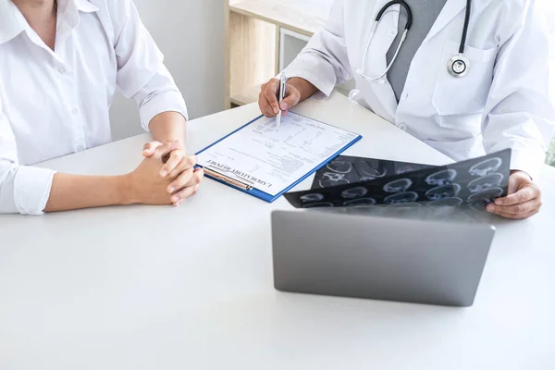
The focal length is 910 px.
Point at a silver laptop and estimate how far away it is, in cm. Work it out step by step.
Pixel: (379, 257)
Endpoints: (274, 250), (485, 263)
Apparent size = sqrt((485 - 274)^2 + (263 - 250)^2) = 211 px
Physical size: about 31.5 cm
Distance = focal length * physical size / apparent size = 910 * 31.5 / 211 = 135.9 cm
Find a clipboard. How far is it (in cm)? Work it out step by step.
Pixel: (251, 187)
Endpoints: (206, 176), (362, 137)
Apparent size = sqrt((362 - 206)^2 + (176 - 137)^2) = 161 px
Physical size: about 28.6 cm
Distance = focal length * physical size / apparent size = 910 * 28.6 / 161 = 161.7 cm
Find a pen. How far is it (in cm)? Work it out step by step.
Pixel: (280, 99)
Endpoints: (277, 129), (283, 73)
Apparent size = sqrt((283 - 277)^2 + (129 - 73)^2) = 56 px
Physical size: about 11.1 cm
Distance = focal length * physical size / apparent size = 910 * 11.1 / 56 = 180.4 cm
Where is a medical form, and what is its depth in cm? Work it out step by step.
Pixel: (276, 151)
Endpoints: (200, 164), (359, 136)
Apparent size = sqrt((359 - 200)^2 + (164 - 136)^2) = 161 px
Physical size: about 30.6 cm
Distance = focal length * physical size / apparent size = 910 * 30.6 / 161 = 173.0 cm
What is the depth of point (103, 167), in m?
1.68
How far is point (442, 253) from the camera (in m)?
1.35
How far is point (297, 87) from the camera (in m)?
1.92
